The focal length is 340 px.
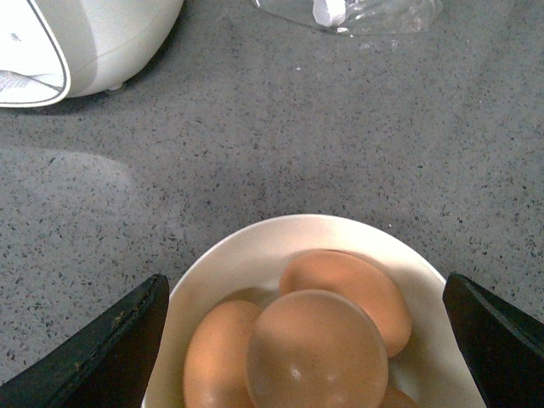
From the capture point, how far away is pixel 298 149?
0.749 feet

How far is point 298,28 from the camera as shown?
1.007 ft

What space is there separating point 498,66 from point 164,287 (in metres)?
0.30

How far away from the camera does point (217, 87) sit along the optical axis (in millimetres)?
268

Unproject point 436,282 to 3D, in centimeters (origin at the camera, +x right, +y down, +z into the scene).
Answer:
(6.1, 2.8, 12.6)

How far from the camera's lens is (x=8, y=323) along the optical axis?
0.577ft

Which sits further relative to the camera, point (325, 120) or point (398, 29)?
point (398, 29)

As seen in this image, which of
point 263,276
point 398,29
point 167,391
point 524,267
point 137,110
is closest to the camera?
point 167,391

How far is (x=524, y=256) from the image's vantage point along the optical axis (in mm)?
179

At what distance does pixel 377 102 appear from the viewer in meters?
0.25

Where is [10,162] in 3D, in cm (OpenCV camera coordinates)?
(-18.6, -3.2, 23.7)

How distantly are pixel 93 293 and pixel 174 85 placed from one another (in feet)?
0.56

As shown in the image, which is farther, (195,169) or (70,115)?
(70,115)

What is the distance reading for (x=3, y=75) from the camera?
0.706ft

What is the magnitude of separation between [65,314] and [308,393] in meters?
0.15

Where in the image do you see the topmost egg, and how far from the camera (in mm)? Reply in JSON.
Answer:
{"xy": [316, 352], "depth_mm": 89}

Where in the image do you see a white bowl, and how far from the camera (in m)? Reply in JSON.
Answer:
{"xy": [254, 247], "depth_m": 0.146}

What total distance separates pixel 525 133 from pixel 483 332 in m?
0.20

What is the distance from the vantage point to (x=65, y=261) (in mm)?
193
